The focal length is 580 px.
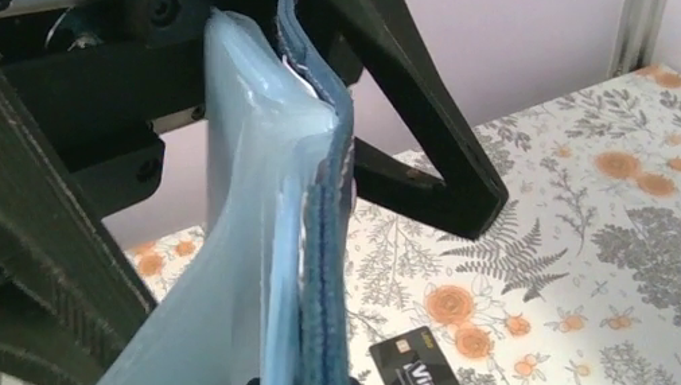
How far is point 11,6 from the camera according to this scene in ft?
0.357

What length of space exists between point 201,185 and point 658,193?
456 mm

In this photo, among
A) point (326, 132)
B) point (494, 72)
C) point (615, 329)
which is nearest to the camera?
point (326, 132)

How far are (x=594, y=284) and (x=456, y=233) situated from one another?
0.404m

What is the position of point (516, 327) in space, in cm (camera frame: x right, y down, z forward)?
(14.3, 11.1, 48.2)

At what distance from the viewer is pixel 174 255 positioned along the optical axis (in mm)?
591

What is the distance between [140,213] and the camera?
619 millimetres

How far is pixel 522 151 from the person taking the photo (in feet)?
2.070

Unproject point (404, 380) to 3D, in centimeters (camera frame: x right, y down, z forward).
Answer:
(5.0, 14.9, 46.1)

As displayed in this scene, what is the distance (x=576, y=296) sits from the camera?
495 mm

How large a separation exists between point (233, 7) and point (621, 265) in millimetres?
473

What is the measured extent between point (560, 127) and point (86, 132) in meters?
0.596

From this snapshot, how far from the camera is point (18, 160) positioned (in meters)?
0.079

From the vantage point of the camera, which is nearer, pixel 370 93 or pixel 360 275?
pixel 360 275

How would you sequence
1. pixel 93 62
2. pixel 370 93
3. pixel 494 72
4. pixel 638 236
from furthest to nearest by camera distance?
pixel 494 72
pixel 370 93
pixel 638 236
pixel 93 62

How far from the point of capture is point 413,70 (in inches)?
5.43

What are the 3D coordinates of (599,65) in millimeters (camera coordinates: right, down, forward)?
(315, -155, 730)

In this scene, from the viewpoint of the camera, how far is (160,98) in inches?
5.80

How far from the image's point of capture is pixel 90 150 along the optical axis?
0.136 metres

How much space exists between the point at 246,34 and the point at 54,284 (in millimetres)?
69

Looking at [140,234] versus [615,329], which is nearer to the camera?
[615,329]

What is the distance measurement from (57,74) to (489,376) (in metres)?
0.412

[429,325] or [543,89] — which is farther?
[543,89]
